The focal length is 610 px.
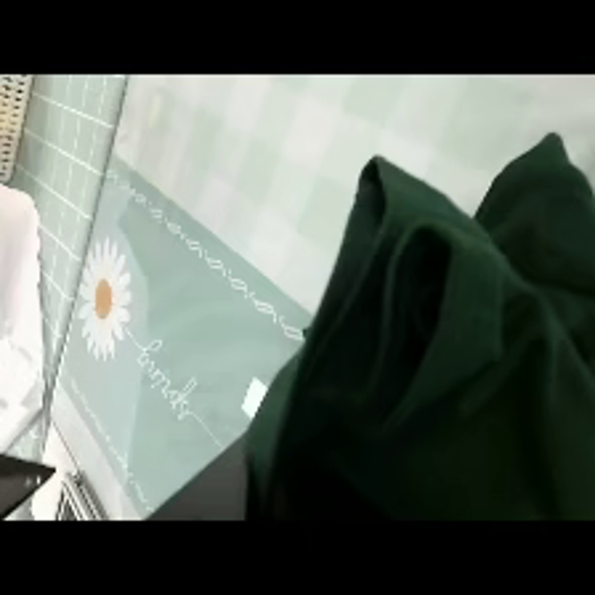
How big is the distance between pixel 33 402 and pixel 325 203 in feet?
1.698

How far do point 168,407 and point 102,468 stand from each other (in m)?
0.145

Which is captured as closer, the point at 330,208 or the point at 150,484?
the point at 330,208

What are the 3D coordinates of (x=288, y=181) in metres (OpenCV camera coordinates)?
(0.019, -0.097, 0.396)

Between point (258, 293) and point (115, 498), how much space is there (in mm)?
292

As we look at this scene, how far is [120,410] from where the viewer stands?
586mm

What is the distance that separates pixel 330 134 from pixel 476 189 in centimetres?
11.3

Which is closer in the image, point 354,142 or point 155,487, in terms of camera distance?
point 354,142

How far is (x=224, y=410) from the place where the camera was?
45.3cm

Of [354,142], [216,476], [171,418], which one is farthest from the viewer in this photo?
[171,418]

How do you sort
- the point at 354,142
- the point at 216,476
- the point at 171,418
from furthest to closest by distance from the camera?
the point at 171,418 → the point at 354,142 → the point at 216,476

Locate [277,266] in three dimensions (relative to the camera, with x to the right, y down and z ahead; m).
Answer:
(0.013, -0.042, 0.401)

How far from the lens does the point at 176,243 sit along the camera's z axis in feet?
1.655

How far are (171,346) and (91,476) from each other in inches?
8.19

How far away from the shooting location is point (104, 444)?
610mm

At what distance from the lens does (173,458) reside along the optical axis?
0.513 metres

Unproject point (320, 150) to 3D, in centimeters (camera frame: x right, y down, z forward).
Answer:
(3.8, -11.1, 37.5)

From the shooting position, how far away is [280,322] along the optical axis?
1.311ft

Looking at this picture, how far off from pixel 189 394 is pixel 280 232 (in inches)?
6.42

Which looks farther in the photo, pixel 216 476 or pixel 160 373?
pixel 160 373

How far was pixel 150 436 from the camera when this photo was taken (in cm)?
54.3

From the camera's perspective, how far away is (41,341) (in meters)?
0.747

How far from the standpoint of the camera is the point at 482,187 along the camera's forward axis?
0.286m
